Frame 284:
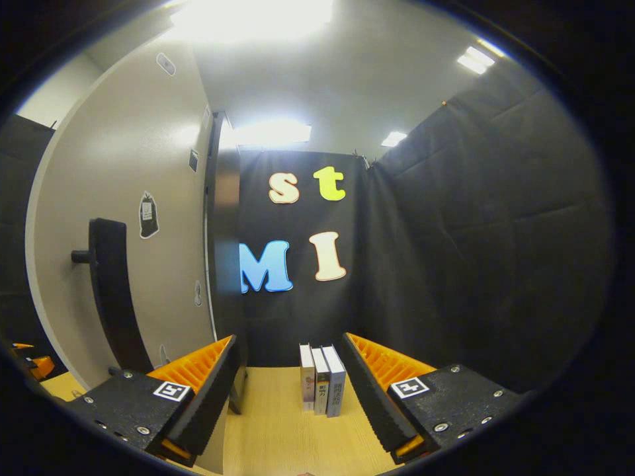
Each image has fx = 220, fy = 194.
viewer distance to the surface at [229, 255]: 51cm
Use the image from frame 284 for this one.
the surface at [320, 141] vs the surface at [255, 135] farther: the surface at [320, 141]
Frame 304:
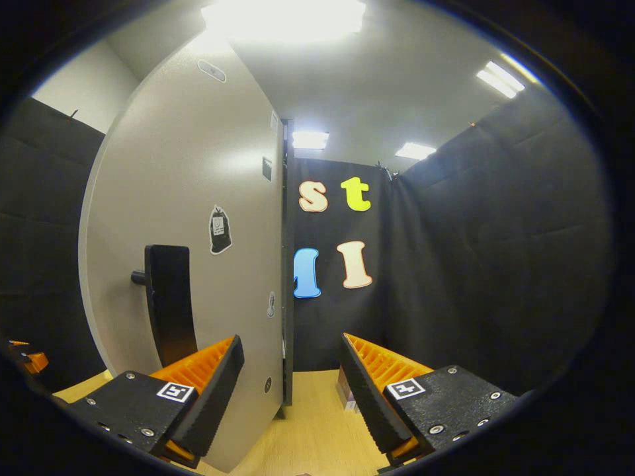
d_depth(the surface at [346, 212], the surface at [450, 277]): 45cm
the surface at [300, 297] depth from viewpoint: 105cm
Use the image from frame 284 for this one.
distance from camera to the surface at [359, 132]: 274cm
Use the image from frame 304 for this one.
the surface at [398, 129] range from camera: 246cm
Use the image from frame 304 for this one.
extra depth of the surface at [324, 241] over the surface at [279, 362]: 81cm
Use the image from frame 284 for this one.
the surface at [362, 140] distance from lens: 296cm
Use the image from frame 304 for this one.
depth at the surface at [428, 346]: 79cm
